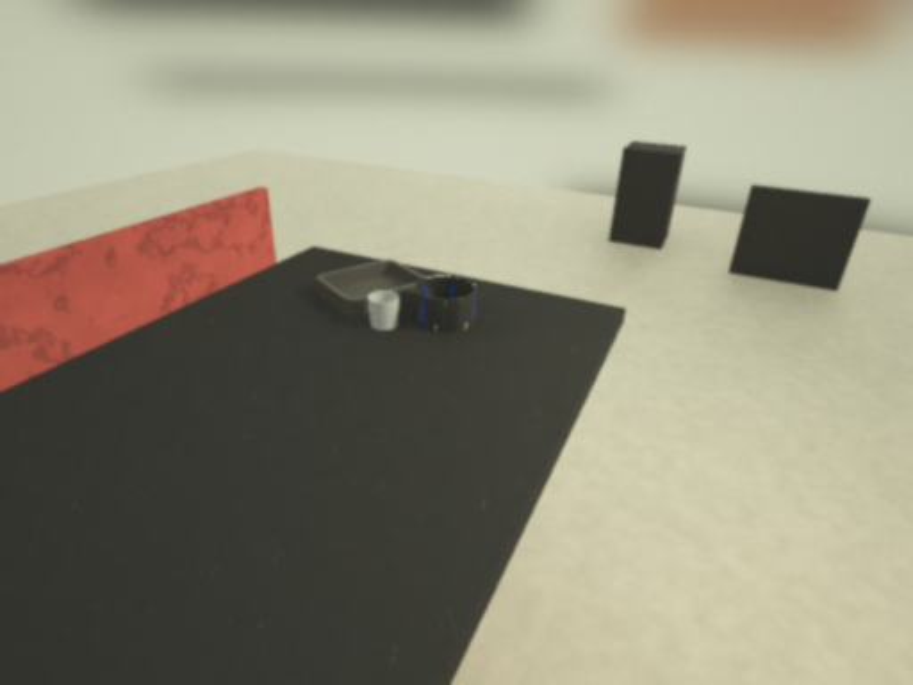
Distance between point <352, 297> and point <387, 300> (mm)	104
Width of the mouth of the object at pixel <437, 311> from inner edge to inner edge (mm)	92
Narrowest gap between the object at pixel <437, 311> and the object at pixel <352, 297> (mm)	35
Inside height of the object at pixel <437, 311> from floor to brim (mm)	53
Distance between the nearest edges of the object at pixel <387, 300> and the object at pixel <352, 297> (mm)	22
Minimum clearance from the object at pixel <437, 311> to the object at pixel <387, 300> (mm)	25
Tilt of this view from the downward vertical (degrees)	62
